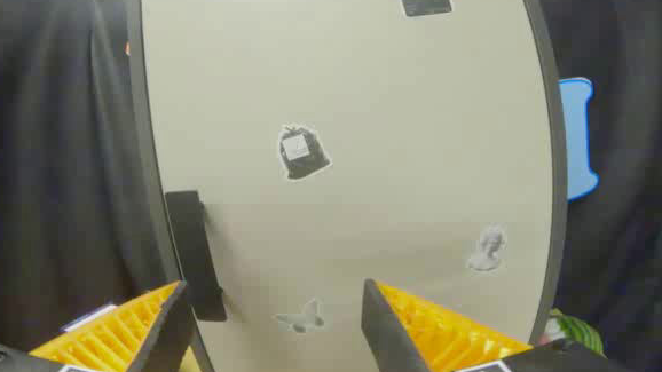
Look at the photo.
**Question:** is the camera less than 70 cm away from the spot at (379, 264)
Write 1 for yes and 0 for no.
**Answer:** 1

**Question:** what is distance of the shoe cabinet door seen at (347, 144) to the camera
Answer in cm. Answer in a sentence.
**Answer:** It's 29.3 cm away.

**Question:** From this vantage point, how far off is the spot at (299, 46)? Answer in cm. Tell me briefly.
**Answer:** Maybe 27.7 cm.

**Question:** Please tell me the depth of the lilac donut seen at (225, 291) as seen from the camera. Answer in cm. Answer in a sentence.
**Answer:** I don't see the lilac donut anywhere in the frame.

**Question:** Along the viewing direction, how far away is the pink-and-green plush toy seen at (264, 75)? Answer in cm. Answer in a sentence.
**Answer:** There isn't a pink-and-green plush toy in this view.

